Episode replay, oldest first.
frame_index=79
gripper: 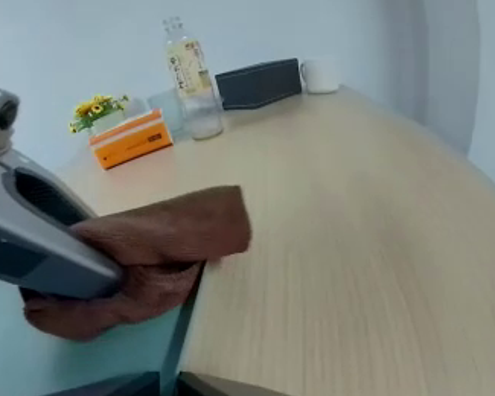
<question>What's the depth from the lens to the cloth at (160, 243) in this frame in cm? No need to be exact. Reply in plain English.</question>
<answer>The cloth at (160, 243) is at a depth of 12 cm.</answer>
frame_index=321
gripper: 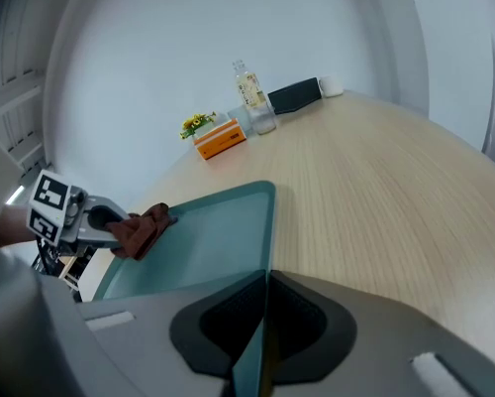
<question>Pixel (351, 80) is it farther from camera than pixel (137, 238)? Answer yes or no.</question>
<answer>yes</answer>
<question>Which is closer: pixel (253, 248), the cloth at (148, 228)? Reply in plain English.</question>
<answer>For pixel (253, 248) versus the cloth at (148, 228), closer to the camera is pixel (253, 248).</answer>
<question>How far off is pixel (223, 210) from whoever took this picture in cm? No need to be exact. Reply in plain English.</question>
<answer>Pixel (223, 210) has a depth from the camera of 21 cm.</answer>
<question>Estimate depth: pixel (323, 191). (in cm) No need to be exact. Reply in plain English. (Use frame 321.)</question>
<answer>Pixel (323, 191) is at a depth of 16 cm.</answer>
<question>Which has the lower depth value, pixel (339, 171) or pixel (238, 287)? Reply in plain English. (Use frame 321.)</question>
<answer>For pixel (339, 171) versus pixel (238, 287), closer to the camera is pixel (238, 287).</answer>
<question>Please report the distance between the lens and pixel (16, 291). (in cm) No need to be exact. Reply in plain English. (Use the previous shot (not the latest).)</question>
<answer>From the look of it, pixel (16, 291) is 15 cm from the camera.</answer>
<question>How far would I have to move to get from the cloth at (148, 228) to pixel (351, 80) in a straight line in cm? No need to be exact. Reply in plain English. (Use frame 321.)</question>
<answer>Straight-line distance, the cloth at (148, 228) to pixel (351, 80): 103 cm.</answer>
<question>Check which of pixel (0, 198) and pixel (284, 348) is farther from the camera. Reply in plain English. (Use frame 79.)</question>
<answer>Between pixel (284, 348) and pixel (0, 198), the one that lies farther from the camera is pixel (284, 348).</answer>
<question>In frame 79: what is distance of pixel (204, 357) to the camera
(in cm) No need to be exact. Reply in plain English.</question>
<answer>The range from the camera to pixel (204, 357) is 10 cm.</answer>
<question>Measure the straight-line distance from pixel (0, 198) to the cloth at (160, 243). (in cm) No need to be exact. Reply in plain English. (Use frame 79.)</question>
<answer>The 3D distance between pixel (0, 198) and the cloth at (160, 243) comes to 8 cm.</answer>
